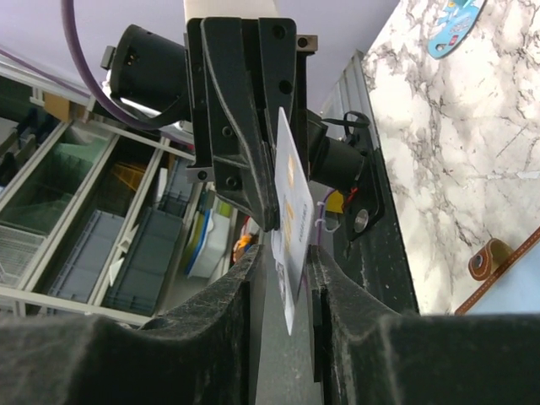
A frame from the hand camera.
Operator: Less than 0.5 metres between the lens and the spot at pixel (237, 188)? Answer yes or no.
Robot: yes
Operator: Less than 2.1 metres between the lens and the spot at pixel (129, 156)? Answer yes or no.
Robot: no
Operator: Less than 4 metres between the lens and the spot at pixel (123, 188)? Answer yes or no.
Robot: yes
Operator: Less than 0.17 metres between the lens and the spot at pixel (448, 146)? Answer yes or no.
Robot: no
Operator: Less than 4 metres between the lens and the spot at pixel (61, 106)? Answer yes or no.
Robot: yes
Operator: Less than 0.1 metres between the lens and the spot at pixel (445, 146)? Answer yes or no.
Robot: no
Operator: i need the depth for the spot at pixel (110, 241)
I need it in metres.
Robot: 2.14
